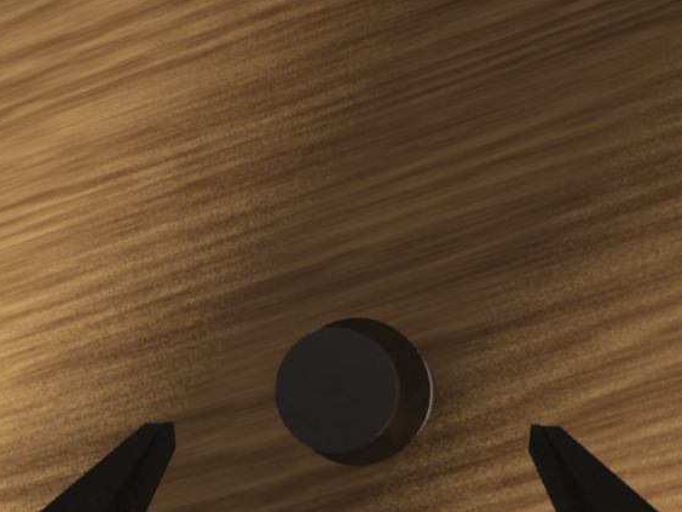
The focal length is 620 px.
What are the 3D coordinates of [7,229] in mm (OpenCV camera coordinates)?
(-167, -13, 312)

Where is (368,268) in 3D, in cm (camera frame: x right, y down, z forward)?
(1.2, 0.5, 27.5)

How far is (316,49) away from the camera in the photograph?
30.4cm

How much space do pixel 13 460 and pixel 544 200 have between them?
0.874 feet

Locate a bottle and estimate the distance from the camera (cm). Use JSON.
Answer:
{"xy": [354, 391], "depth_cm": 15.0}

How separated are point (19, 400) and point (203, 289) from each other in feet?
0.33

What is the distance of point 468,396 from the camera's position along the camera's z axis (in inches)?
10.09

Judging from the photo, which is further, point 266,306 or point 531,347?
point 266,306

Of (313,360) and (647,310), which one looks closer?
(313,360)

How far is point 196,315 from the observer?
0.28 metres

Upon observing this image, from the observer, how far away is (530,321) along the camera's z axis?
0.26 metres

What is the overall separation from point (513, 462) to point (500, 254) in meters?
0.09

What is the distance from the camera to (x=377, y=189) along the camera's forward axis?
28.3 cm

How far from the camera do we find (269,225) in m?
0.29

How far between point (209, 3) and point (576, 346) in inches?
9.64

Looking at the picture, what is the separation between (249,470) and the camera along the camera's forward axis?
26.5 centimetres

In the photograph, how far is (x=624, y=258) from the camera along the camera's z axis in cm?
25.7

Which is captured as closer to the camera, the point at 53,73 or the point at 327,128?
the point at 327,128
